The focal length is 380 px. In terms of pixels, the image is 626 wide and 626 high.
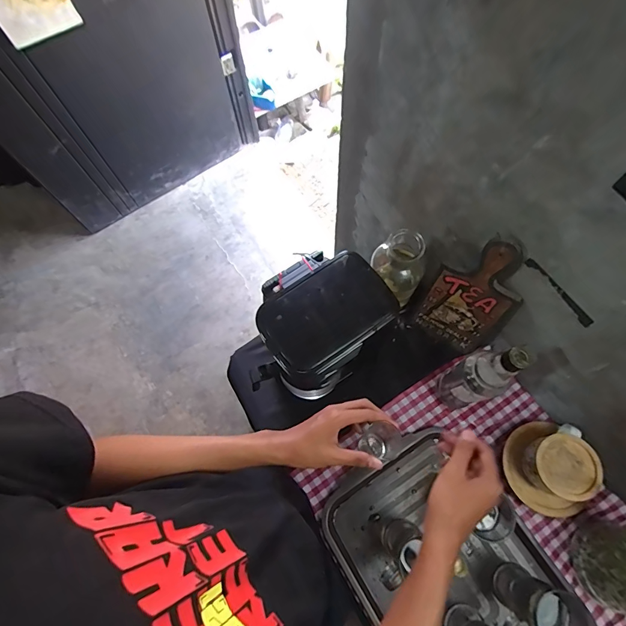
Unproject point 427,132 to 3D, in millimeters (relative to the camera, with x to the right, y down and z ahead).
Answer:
(187, -296, 614)

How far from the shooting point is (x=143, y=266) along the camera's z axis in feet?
5.46

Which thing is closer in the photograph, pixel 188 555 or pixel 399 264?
pixel 188 555

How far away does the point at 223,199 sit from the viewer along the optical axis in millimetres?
1839

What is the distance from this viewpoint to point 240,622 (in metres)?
0.26

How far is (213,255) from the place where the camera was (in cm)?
170.3

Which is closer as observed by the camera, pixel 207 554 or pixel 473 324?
pixel 207 554

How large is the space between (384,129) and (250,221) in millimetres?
1171

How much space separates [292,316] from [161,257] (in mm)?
1341

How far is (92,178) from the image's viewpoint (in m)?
1.54

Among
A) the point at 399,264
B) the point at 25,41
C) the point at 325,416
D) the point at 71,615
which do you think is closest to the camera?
the point at 71,615

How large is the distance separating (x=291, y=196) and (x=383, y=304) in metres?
1.62

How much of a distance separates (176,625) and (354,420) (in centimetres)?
29.1

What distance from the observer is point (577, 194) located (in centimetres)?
44.5

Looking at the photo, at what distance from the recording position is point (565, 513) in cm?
64.6

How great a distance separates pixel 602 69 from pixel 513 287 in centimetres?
33.2

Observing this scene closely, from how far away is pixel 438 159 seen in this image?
2.088ft

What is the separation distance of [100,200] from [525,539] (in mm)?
1784

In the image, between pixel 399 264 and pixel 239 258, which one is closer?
pixel 399 264

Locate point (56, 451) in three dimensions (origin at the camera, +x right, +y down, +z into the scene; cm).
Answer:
(-22.2, 12.0, 32.4)

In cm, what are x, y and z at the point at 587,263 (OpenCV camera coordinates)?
(35.1, -6.3, 48.0)

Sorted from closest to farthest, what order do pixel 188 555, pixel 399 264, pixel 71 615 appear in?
pixel 71 615 → pixel 188 555 → pixel 399 264

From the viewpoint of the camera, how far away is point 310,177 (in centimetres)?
217.6
